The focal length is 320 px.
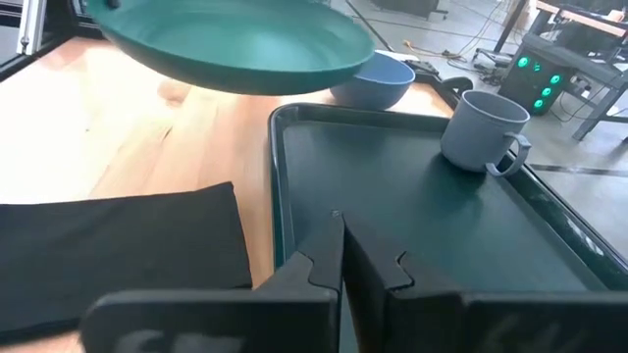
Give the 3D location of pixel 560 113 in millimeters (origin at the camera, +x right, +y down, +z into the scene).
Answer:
(2373, -607, 3024)

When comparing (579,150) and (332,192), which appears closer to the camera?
(332,192)

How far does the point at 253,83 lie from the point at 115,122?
0.841 feet

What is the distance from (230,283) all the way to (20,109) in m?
0.361

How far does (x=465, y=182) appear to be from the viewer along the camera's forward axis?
42.2 centimetres

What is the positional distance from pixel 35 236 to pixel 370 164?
1.134ft

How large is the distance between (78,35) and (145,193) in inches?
19.11

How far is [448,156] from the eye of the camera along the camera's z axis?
0.449 m

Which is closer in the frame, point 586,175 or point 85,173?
point 85,173

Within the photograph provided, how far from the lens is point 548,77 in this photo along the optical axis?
2821 millimetres

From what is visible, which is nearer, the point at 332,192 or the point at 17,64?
the point at 332,192

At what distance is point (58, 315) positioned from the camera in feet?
0.679

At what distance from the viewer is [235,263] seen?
0.261m

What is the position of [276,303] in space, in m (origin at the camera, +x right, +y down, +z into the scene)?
(-0.005, 0.015, 0.038)

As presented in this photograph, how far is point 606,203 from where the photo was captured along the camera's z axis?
1.889 m

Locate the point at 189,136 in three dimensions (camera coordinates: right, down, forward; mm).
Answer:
(-158, -49, 395)

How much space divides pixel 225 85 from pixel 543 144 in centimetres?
284.0

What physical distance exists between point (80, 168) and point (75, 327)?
0.175 m

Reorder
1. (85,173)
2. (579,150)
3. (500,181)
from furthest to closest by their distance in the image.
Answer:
(579,150) → (500,181) → (85,173)

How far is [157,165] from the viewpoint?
1.127ft

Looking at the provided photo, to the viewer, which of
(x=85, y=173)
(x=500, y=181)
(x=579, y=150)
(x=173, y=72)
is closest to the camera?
(x=173, y=72)

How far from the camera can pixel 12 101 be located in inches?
15.30

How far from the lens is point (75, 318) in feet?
0.681
